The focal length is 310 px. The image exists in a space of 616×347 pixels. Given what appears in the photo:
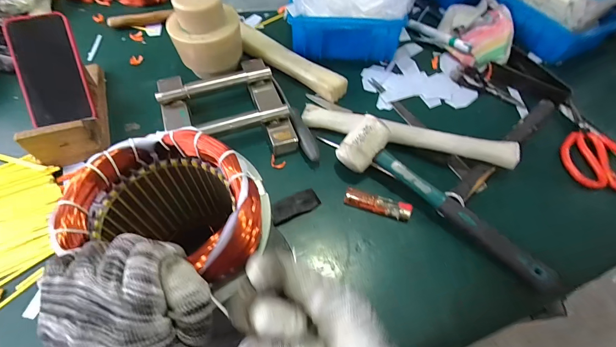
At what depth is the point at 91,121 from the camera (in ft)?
1.399

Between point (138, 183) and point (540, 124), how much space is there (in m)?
0.552

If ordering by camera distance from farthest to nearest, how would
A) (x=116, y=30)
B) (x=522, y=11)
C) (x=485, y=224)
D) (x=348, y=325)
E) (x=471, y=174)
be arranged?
(x=116, y=30) > (x=522, y=11) > (x=471, y=174) > (x=485, y=224) > (x=348, y=325)

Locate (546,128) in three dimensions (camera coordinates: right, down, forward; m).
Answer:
(0.359, -0.068, 0.465)

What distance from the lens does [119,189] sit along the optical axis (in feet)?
0.840

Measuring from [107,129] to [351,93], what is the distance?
0.394 metres

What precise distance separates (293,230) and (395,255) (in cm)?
12.8

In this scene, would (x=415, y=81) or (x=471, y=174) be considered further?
(x=415, y=81)

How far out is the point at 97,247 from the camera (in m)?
0.182

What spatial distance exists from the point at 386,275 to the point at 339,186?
5.12 inches

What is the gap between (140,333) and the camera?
0.156m

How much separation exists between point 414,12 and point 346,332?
0.679 m

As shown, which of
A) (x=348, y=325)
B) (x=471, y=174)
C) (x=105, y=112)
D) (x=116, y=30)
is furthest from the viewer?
(x=116, y=30)

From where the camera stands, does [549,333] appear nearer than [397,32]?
No

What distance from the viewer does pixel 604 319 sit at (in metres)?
1.027

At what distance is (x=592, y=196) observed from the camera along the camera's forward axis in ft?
1.383

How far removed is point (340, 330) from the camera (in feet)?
0.566

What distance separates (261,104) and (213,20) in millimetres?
146

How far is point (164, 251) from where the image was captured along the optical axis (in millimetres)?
177

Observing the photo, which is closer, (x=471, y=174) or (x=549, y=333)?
(x=471, y=174)

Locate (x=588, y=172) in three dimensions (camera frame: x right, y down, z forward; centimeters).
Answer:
(38.7, -0.2, 42.7)

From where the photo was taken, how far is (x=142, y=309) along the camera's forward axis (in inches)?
6.27

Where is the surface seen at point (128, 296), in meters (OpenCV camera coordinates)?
(-0.094, 0.064, 0.160)
